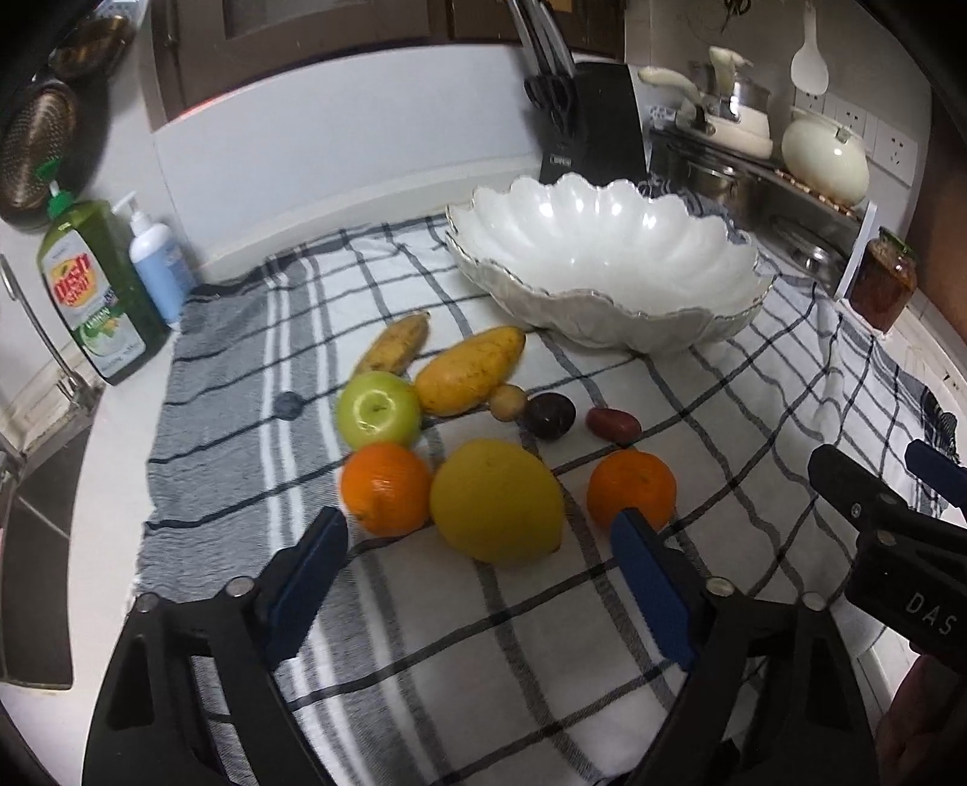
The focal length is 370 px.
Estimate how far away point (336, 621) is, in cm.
15.5
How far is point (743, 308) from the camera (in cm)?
23.2
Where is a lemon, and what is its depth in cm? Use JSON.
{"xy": [495, 500], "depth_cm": 14.4}
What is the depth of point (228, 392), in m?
0.263
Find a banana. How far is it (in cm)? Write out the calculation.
Pixel: (397, 345)
Edges: (379, 335), (412, 361)
Span in the image = √((412 - 379)² + (361 - 335)²) = 42 px
Real span ≈ 3.0 cm
Distance = focal length × real span / span in the image = 370 × 3.0 / 42 = 26.4 cm
